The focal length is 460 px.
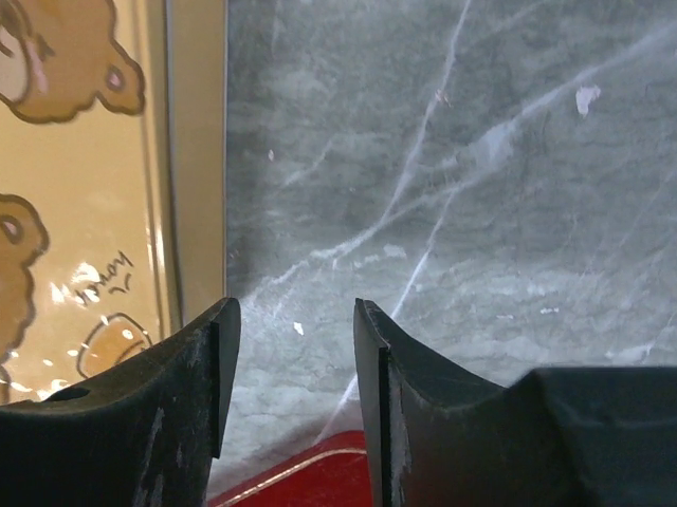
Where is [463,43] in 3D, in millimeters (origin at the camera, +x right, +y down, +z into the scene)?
(44, -74, 162)

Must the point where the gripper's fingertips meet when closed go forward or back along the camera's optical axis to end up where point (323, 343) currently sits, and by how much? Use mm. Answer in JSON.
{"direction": "forward", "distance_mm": 55}

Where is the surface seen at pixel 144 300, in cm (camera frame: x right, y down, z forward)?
(-5.9, 1.4, 13.6)

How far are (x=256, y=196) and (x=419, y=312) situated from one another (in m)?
0.083

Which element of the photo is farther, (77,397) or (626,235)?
(626,235)

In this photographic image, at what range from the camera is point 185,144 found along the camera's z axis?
13.2 cm

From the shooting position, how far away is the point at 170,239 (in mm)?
131

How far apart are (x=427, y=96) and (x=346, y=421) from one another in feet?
0.481

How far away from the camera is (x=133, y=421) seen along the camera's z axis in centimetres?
6.7

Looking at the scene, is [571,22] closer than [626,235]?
Yes

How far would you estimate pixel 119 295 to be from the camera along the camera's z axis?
136 millimetres

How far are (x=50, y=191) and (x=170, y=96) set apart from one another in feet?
0.150

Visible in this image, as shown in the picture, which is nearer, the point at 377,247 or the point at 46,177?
the point at 46,177

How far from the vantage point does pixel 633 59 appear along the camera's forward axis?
16.0cm

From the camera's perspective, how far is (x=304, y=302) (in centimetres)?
19.8

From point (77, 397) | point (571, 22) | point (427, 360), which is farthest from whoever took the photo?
point (571, 22)

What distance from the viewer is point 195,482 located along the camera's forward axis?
0.104 metres

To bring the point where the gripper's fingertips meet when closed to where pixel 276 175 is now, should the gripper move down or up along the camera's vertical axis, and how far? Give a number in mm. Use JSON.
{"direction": "up", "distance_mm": 49}

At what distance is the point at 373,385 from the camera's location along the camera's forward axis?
0.353ft

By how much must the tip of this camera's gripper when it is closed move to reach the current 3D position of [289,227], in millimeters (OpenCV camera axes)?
(-7, -29, 40)

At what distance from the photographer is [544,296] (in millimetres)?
188

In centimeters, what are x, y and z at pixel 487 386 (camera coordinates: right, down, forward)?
(2.5, 2.3, 8.0)

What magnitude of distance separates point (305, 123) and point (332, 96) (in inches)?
0.56

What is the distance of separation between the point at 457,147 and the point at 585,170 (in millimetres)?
47

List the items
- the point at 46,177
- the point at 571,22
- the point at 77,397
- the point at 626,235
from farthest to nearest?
1. the point at 626,235
2. the point at 571,22
3. the point at 46,177
4. the point at 77,397

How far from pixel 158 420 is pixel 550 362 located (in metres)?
0.170

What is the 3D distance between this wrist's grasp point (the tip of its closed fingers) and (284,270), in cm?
4.8
